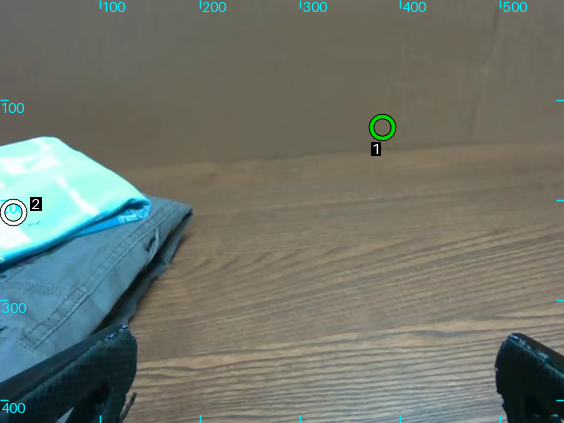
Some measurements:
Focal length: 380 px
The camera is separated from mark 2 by 33.1 centimetres.
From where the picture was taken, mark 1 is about 60.9 centimetres away.
